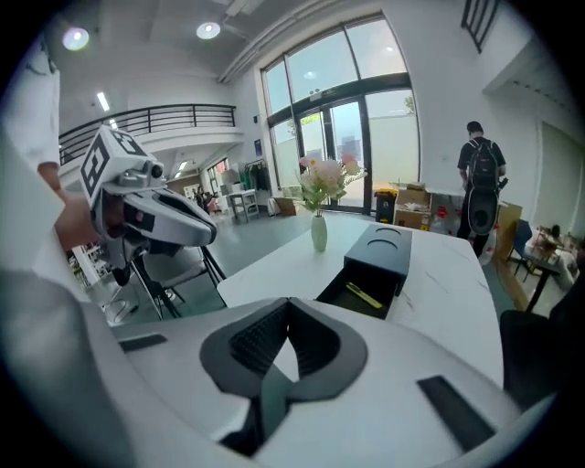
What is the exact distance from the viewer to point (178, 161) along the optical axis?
12.424 ft

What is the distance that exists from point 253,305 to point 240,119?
5.215 m

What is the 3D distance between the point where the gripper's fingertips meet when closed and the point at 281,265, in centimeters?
34.6

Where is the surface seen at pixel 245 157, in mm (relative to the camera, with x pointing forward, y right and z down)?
(4061, -1494, -2358)

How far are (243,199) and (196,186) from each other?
11.880 feet

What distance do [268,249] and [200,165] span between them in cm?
544.0

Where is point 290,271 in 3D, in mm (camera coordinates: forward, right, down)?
(411, -3, 129)

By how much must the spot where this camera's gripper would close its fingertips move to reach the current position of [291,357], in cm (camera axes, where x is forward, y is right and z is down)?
(8.4, 0.7, 17.2)

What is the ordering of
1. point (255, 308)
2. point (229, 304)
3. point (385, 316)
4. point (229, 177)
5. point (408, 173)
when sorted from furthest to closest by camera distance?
point (229, 177), point (408, 173), point (229, 304), point (385, 316), point (255, 308)

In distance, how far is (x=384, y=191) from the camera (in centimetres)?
216.6

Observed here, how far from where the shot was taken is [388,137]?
1979 mm

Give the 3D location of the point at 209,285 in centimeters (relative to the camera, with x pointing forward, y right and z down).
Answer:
(141.9, -96.0, 65.6)

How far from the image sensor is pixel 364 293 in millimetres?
275

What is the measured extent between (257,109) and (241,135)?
104.8 cm

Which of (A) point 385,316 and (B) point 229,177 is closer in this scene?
(A) point 385,316

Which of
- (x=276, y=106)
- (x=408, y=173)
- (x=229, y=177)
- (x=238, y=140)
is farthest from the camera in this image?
(x=229, y=177)

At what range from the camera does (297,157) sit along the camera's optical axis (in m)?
3.329

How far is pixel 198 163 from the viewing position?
4646 millimetres

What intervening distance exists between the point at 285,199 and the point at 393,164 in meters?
2.509

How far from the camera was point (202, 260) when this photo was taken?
3.309ft

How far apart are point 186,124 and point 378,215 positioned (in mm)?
5205

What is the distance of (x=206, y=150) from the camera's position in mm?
3967

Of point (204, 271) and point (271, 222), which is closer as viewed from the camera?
point (204, 271)

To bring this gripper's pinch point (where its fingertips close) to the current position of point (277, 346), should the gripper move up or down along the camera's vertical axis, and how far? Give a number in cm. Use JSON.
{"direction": "down", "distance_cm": 4.1}

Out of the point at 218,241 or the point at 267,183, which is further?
the point at 267,183

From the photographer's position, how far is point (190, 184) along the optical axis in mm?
4906

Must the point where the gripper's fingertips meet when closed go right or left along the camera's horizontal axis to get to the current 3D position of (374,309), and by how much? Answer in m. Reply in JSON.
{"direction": "right", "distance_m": 0.182}
